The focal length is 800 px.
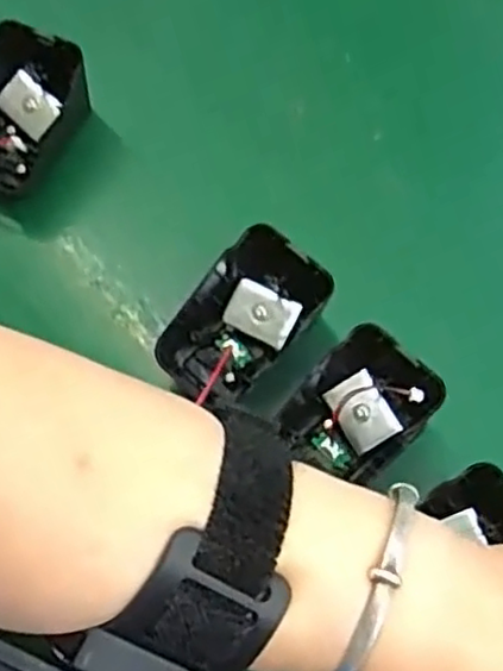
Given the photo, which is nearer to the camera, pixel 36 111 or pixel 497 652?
pixel 497 652

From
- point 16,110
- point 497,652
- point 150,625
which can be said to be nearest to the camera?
point 150,625

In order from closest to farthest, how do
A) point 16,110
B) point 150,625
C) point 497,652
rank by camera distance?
point 150,625 < point 497,652 < point 16,110

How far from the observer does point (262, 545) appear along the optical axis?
0.189m

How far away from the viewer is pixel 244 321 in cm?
32.3

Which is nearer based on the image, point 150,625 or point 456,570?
point 150,625

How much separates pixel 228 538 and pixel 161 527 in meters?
0.016

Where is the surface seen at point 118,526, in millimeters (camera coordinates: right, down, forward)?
(-30, 44, 180)

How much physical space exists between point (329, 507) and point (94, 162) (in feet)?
0.783

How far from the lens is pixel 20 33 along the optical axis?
0.360 m

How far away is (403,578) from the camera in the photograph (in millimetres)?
198

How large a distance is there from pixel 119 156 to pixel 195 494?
0.240 meters

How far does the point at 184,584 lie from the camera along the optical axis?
181 mm

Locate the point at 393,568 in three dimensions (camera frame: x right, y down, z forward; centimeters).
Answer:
(3.6, 5.9, 19.5)

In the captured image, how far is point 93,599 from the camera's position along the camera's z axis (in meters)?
0.181

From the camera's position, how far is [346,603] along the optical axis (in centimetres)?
19.5

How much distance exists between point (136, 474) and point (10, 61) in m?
0.247

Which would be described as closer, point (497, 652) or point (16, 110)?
point (497, 652)

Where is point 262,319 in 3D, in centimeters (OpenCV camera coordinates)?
(0.4, -0.6, 32.2)

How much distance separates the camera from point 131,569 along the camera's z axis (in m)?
0.180

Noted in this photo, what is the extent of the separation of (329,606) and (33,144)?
0.843 feet

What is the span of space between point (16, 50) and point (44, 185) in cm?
5.8

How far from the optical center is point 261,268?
321 mm
